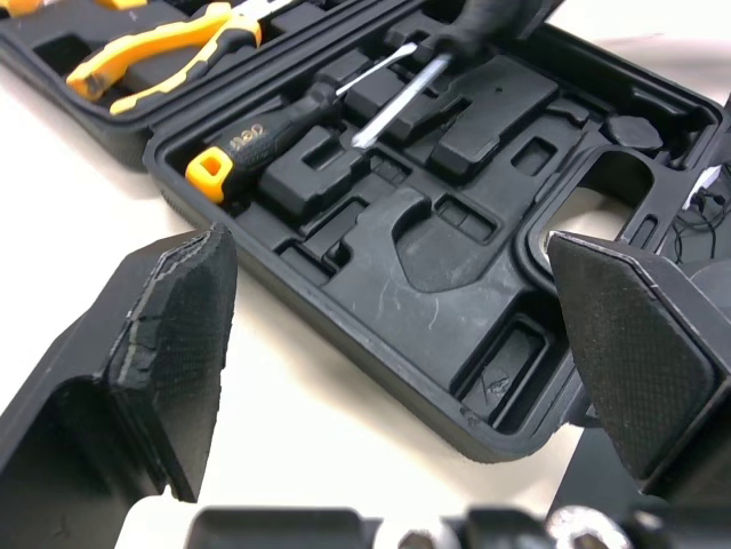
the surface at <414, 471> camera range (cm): 15.2
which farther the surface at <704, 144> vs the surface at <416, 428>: surface at <704, 144>
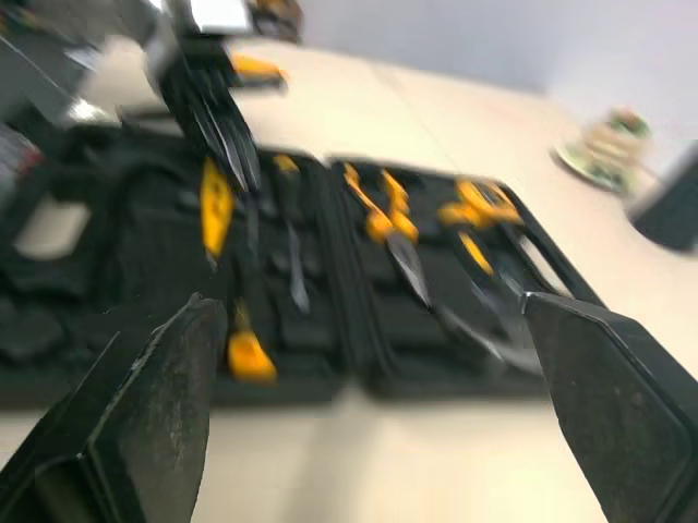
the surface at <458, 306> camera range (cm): 26.6
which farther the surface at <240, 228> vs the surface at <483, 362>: surface at <240, 228>
